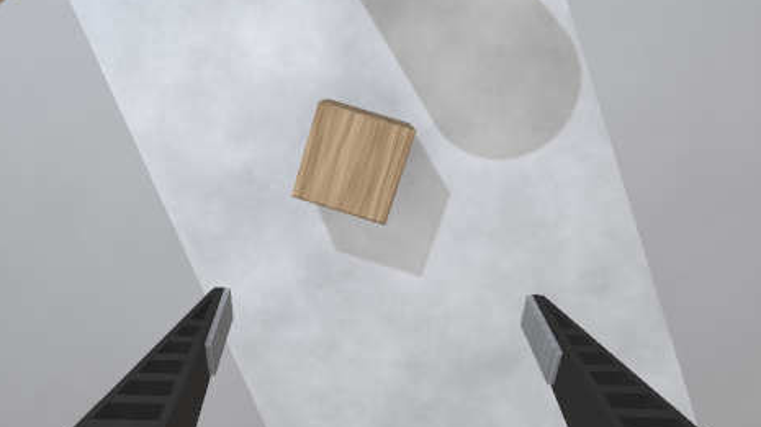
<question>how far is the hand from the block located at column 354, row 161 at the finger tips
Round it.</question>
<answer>0.10 m</answer>
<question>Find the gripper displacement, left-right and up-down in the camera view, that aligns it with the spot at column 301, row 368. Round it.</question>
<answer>0.04 m to the left and 0.15 m down</answer>
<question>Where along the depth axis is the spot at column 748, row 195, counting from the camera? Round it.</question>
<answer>0.27 m</answer>
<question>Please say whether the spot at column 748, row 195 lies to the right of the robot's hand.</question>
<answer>yes</answer>
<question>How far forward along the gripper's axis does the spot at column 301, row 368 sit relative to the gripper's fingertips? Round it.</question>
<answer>0.12 m</answer>
